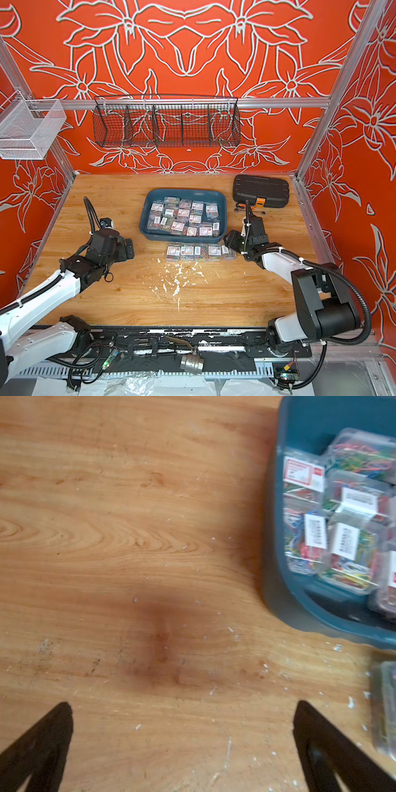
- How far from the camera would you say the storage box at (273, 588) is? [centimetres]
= 17.7
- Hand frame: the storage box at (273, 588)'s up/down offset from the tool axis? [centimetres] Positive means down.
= -0.8
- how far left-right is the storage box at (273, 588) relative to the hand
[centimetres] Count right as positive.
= +7.3
